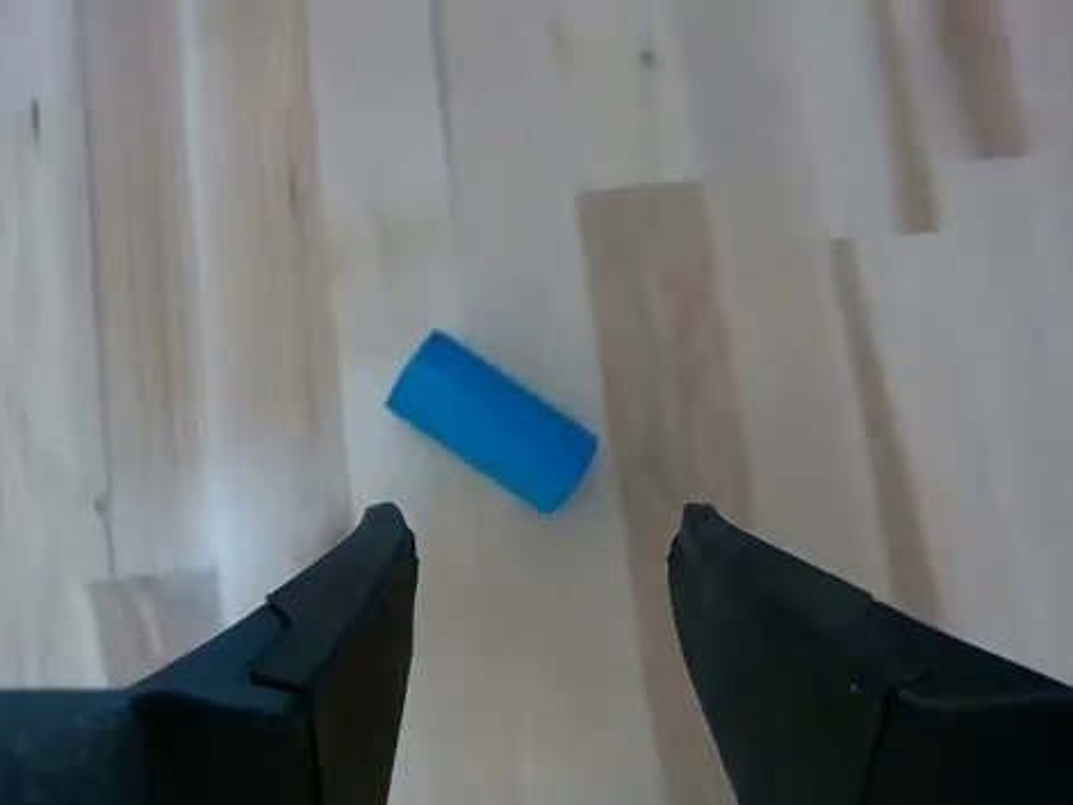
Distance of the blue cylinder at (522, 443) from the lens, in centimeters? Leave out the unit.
21.8
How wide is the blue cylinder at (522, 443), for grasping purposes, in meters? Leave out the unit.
0.028
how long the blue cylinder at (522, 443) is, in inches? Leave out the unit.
2.4
